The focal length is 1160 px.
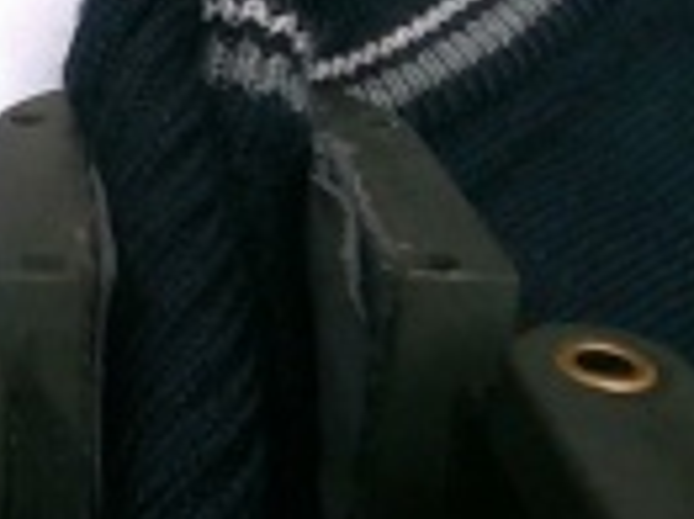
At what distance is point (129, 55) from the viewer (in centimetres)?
10.1

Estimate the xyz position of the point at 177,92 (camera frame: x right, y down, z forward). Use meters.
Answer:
(-0.015, -0.014, 0.098)

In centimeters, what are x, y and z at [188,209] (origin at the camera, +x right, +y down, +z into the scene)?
(-1.3, -0.4, 9.4)

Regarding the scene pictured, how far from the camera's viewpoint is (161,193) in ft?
0.310

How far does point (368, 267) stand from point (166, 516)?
0.078 feet

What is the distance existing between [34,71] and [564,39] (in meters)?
0.066

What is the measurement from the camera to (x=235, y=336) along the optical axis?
0.092 metres

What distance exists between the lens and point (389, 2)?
118mm

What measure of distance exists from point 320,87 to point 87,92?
2.2 centimetres

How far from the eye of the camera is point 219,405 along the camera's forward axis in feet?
0.295

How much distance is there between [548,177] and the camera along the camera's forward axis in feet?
0.392

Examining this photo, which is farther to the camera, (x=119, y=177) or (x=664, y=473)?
(x=119, y=177)

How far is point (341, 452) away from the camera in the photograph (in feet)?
0.288

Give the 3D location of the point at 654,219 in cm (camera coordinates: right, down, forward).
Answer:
(2.8, -0.4, 11.6)

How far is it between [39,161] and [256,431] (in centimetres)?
2.8

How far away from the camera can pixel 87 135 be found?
9.9cm

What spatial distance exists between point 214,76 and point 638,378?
45 mm

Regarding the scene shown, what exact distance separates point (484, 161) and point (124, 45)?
1.52 inches

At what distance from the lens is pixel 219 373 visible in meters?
0.091
